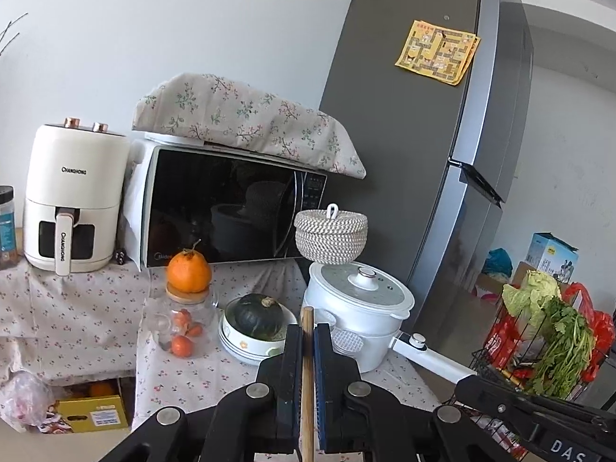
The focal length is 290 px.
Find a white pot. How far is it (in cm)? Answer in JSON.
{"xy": [368, 302], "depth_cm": 53.5}
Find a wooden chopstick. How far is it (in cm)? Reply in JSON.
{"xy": [308, 316], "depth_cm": 12.8}
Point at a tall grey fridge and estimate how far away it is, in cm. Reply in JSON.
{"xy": [436, 147], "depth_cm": 70.6}
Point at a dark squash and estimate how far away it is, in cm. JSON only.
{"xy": [256, 314], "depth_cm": 54.0}
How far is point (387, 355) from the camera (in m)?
0.684
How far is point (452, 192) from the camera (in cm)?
69.3
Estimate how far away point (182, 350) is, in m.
0.488
